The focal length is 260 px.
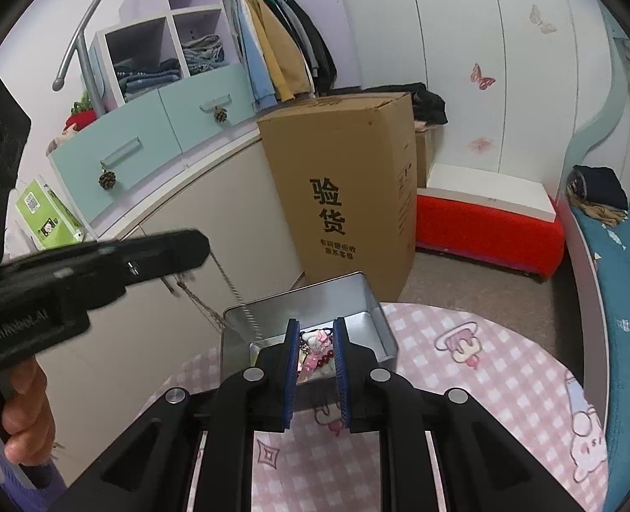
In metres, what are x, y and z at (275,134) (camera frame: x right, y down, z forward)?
(-0.129, -0.396, 0.760)

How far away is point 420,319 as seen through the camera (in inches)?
10.09

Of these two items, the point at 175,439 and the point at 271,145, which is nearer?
the point at 175,439

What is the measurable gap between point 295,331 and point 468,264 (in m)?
1.295

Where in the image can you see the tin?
(374, 316)

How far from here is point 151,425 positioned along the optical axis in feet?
0.163

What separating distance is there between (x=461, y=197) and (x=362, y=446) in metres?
1.074

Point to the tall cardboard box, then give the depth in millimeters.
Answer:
(349, 191), 777 millimeters

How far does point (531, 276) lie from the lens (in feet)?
3.159

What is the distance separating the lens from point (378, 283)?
100.3cm

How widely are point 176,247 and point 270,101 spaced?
936mm

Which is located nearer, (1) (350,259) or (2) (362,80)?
(1) (350,259)

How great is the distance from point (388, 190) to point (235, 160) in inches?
19.28

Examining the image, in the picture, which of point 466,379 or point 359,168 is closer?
point 466,379

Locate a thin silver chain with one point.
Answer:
[229, 283]

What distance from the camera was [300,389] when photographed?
17.6 centimetres

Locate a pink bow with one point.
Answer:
(320,337)

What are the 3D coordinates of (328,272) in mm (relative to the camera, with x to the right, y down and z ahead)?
(57, 75, 1129)

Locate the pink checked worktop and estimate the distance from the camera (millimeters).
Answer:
(481, 377), 188 millimeters

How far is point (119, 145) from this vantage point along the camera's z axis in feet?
1.652

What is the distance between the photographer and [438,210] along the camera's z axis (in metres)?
1.019

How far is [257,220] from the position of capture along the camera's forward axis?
91.9cm
